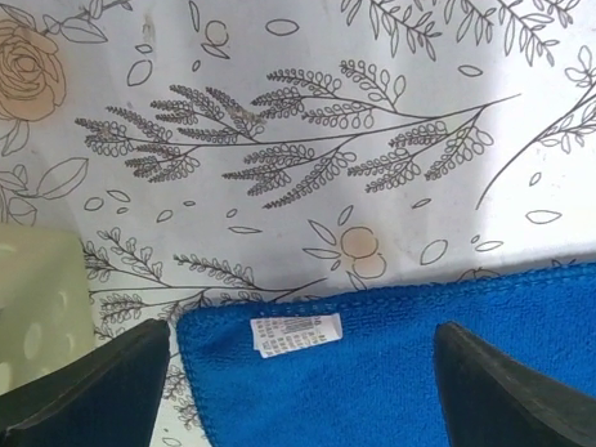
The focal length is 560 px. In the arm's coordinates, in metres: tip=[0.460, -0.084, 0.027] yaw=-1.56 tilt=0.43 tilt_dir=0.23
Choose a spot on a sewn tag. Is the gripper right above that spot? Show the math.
Sewn tag: pixel (282, 335)
Where the gripper would land: (308, 290)
Offset right in the picture ~ -0.008 m
Offset up in the picture ~ -0.015 m
Picture right, in the arm's axes = (cos(yaw), sin(yaw)) = (cos(-1.56), sin(-1.56)) = (0.011, -1.000)
Picture up, in the arm's axes = (-sin(yaw), cos(yaw)) = (1.000, 0.011)
Move = offset right * picture right + offset up * picture up = -0.008 * (0.011, -1.000) + (-0.015) * (1.000, 0.011) = (-0.015, 0.008) m
New position = tip + move = (0.460, -0.084) + (-0.015, 0.008) = (0.445, -0.076) m
Distance to move = sqrt((-0.015)**2 + 0.008**2) = 0.017 m
Lined up (within 0.02 m)? 0.017 < 0.02, so yes
